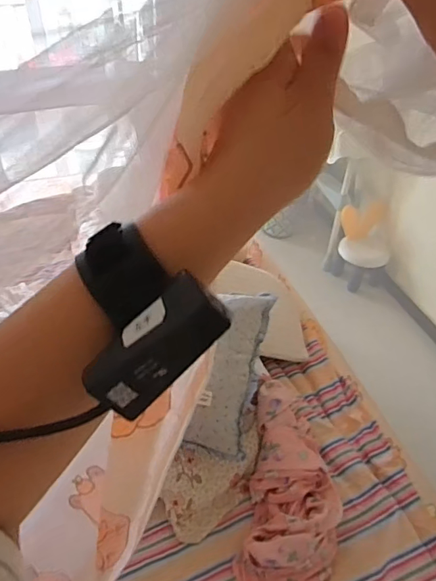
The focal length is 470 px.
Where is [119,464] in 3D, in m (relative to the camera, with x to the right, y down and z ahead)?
(-0.097, 0.171, 0.462)

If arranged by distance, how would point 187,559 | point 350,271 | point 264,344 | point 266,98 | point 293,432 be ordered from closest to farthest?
point 266,98 < point 187,559 < point 293,432 < point 264,344 < point 350,271

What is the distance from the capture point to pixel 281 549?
0.967m

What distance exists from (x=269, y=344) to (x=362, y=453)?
0.400 meters

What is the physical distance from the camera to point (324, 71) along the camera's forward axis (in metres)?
0.227

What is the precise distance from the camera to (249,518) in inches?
42.92

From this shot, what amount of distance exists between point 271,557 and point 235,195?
92.3cm

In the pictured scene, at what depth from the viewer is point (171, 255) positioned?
237 mm

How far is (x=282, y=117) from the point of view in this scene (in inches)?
9.19

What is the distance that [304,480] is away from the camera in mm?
1071

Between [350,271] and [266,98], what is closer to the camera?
[266,98]

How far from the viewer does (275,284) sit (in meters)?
1.564

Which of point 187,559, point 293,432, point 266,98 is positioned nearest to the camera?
point 266,98

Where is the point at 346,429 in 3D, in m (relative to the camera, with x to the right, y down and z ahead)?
(0.354, 0.381, 1.299)

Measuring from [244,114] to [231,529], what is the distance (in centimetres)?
105.3

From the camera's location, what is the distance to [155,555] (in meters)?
1.025

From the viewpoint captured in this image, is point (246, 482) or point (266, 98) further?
point (246, 482)

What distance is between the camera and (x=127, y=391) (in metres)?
0.207

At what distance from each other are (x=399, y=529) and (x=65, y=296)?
1121 millimetres

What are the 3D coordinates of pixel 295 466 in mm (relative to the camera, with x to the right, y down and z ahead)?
(177, 400, 1078)

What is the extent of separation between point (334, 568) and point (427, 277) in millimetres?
1812

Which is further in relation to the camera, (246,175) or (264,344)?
(264,344)

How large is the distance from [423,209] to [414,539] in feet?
5.597
